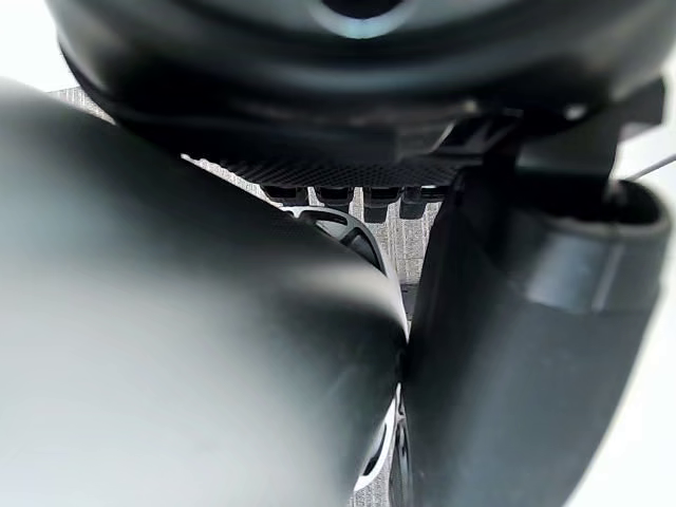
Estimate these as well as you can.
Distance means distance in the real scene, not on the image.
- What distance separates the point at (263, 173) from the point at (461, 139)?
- Approximately 4.7 cm.
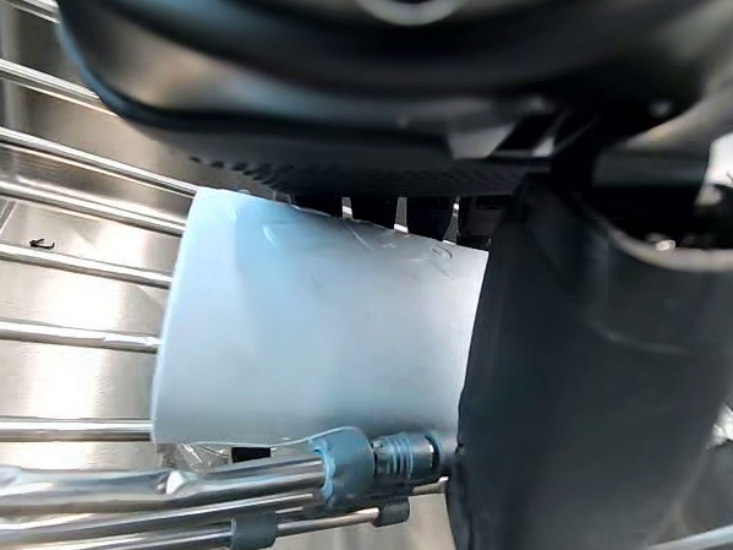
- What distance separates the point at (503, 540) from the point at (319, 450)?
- Approximately 3.9 cm.
